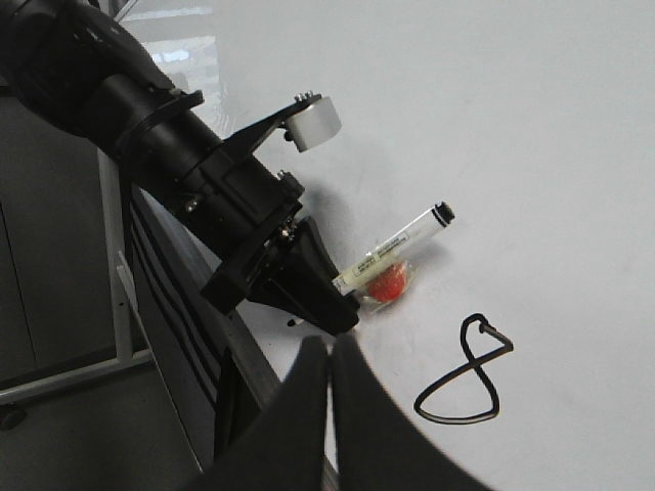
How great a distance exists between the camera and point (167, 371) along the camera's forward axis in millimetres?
800

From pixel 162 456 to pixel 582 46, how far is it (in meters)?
1.170

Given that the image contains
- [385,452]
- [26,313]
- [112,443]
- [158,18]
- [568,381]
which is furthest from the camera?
[112,443]

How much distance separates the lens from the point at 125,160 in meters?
0.296

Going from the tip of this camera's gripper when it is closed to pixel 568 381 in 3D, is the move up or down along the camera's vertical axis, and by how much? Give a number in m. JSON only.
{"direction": "down", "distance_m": 0.044}

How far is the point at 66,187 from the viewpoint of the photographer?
3.209 feet

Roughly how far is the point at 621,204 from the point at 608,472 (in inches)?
5.49

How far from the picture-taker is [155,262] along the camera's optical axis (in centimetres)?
73.8

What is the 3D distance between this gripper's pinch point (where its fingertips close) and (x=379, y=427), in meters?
0.043

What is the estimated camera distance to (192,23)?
0.673 meters

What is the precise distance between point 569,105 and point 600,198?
69 mm

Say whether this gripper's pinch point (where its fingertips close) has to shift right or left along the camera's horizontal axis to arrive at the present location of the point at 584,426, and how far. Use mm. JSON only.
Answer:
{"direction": "right", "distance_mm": 124}

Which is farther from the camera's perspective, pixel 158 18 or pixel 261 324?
pixel 158 18

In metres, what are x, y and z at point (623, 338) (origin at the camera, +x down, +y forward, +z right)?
(0.052, 0.255, 0.147)

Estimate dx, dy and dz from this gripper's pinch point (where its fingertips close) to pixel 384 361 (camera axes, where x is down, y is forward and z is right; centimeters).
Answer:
(5.0, 20.7, 3.3)

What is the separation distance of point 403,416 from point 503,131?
299 mm

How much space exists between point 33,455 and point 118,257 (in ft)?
1.626

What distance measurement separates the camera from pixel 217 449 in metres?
0.617

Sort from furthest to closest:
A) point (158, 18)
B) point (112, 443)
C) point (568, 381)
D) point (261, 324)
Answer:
point (112, 443), point (158, 18), point (261, 324), point (568, 381)

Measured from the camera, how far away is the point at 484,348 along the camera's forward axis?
293mm

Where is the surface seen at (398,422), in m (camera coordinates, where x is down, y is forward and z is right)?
(0.029, 0.076, 0.010)

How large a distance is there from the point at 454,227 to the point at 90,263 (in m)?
0.972

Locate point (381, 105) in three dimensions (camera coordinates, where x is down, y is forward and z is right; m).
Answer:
(-0.107, 0.417, 0.041)

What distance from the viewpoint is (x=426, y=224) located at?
31.4 cm

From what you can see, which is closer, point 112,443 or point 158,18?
point 158,18

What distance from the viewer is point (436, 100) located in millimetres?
386

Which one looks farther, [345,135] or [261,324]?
[345,135]
